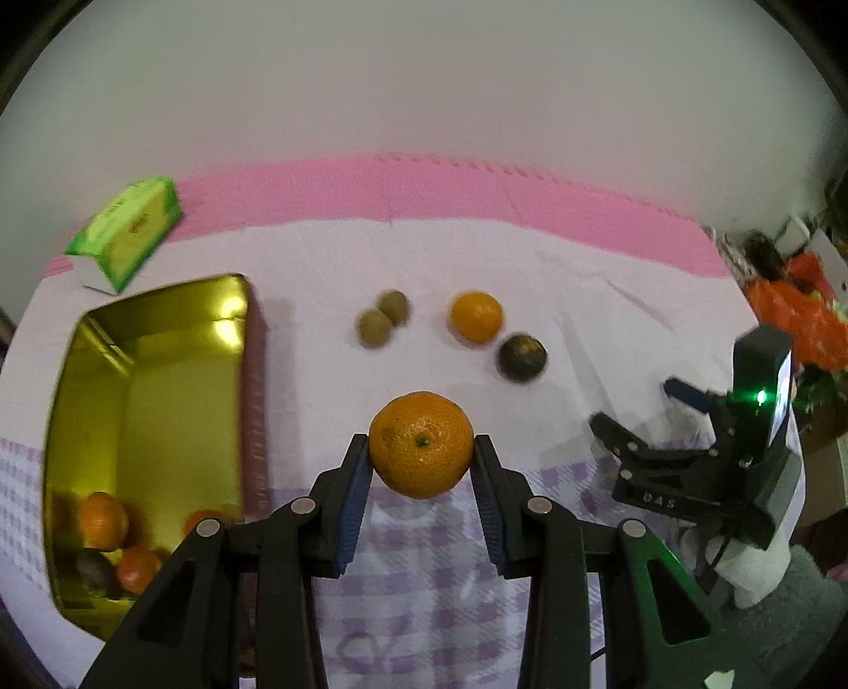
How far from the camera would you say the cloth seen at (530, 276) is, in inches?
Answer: 10.9 in
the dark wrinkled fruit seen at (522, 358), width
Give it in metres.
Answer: 0.036 m
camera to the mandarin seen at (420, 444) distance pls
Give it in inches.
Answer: 4.0 in
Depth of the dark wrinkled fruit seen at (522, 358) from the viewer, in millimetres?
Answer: 211 mm
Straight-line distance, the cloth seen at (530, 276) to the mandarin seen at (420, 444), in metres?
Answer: 0.226 m
